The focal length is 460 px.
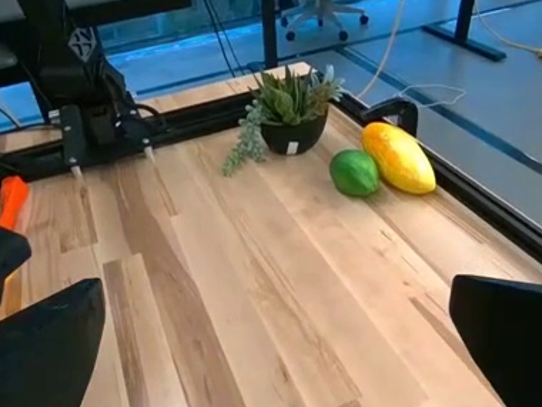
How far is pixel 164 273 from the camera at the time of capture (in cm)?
48.0

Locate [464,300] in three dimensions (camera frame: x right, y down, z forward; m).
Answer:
(0.042, 0.021, 0.105)

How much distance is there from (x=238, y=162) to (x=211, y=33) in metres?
3.226

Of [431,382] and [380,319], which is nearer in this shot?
[431,382]

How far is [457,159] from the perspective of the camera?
2190 mm

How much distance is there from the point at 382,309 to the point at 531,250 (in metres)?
0.171

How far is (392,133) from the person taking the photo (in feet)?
1.895

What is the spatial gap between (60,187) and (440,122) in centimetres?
221.5

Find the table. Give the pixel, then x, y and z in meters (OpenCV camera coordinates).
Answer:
[186,302], at (-0.084, 0.097, 0.448)

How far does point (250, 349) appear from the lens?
1.320 feet

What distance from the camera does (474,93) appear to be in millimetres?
2706

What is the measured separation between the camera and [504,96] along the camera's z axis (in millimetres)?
2657

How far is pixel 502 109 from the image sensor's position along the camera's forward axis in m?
2.540

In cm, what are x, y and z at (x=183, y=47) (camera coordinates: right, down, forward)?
(-67.6, -119.0, 351.8)

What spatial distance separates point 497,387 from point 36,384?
0.286ft

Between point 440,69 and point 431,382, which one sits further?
point 440,69

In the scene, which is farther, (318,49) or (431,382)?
(318,49)

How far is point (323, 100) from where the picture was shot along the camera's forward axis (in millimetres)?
617
